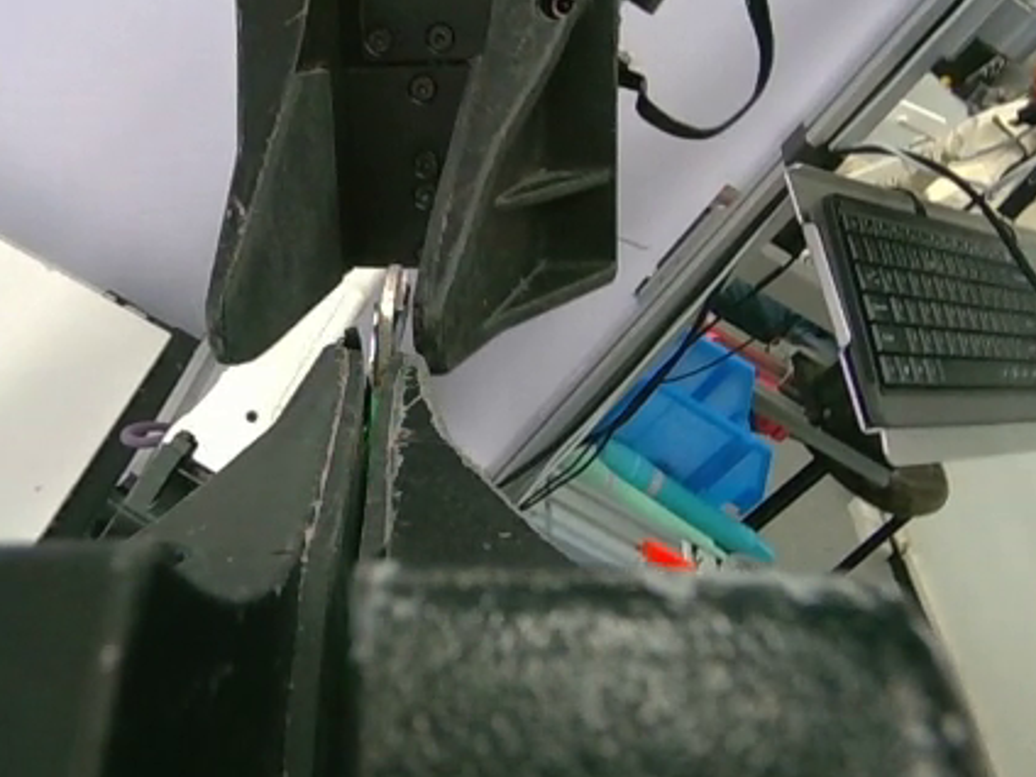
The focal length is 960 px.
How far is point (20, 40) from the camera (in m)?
0.730
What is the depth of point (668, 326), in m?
0.739
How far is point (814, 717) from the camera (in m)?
0.030
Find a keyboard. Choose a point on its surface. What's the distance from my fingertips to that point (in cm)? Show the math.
Where the fingertips would meet: pixel (375, 371), depth ≈ 14.9 cm
Keyboard: pixel (954, 345), depth ≈ 63.5 cm
Forward = object depth − fingertip depth = 63.5 − 14.9 = 48.6 cm
Right of the fingertips ≈ 36.9 cm
Down from the fingertips ≈ 4.0 cm
Straight-line distance = √(forward² + right² + down²) = √(48.6² + 36.9² + 4.0²) = 61.2 cm
